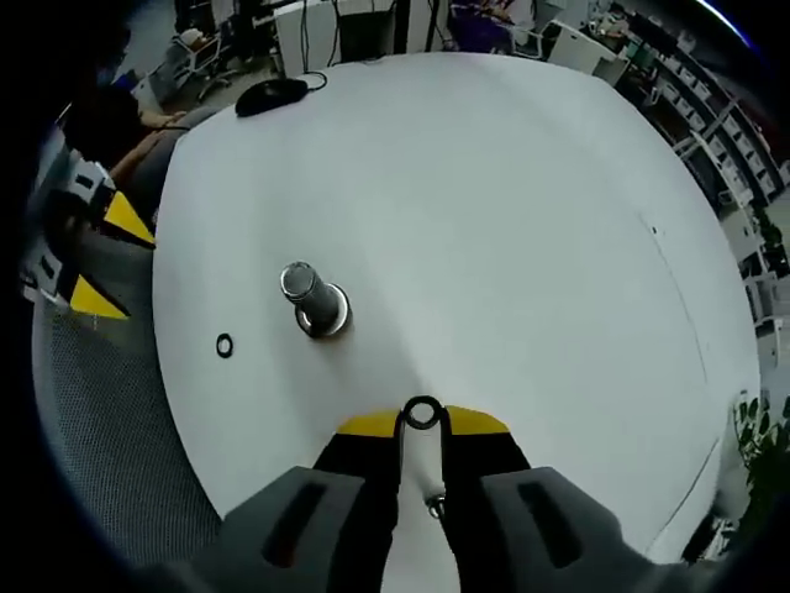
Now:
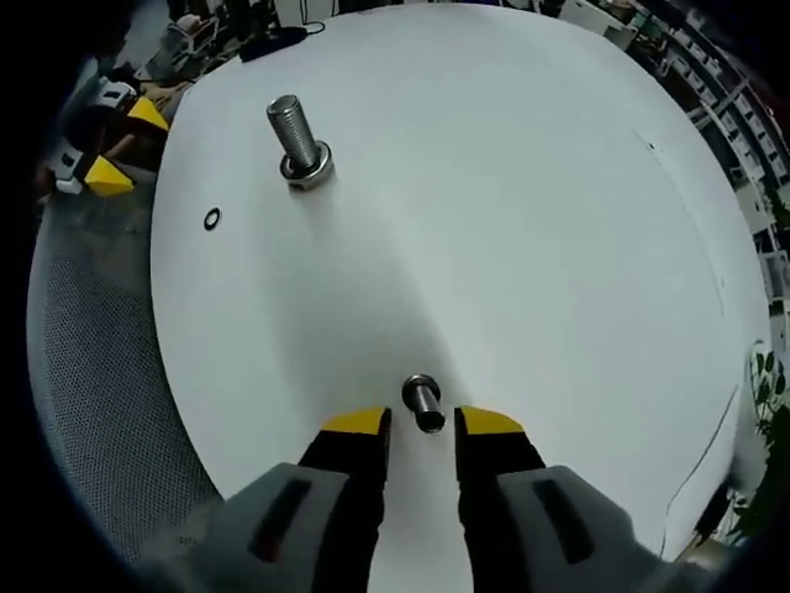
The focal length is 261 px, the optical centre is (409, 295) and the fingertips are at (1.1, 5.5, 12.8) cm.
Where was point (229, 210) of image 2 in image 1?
[242, 339]
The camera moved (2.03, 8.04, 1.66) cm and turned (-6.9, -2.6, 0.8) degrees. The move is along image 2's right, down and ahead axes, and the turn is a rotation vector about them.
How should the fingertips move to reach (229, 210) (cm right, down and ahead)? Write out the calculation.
Same point in image 1: (242, 339)
Lens distortion: too large to triangulate
Depth ≈ 16.0 cm
Right of the camera ≈ -14.0 cm
Down from the camera ≈ -6.6 cm
Offset = (right, down, depth) - fingertips = (-14.0, -6.6, 16.0) - (1.1, 5.5, 12.8) = (-15.1, -12.1, 3.2) cm
If I closed now, would that point be between the fingertips? no
